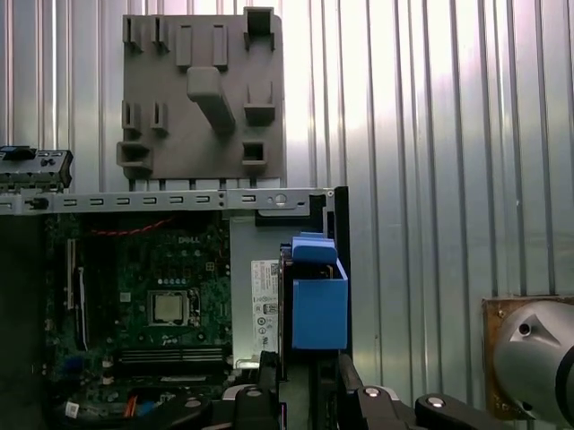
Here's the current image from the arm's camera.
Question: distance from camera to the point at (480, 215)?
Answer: The point at (480, 215) sits about 47.5 cm away.

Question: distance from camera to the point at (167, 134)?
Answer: The point at (167, 134) sits about 45.8 cm away.

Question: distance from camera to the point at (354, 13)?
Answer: The point at (354, 13) sits about 48.1 cm away.

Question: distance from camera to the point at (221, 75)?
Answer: The point at (221, 75) sits about 46.1 cm away.

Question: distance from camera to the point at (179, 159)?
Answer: The point at (179, 159) sits about 45.8 cm away.

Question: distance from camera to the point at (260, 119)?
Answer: The point at (260, 119) sits about 46.4 cm away.

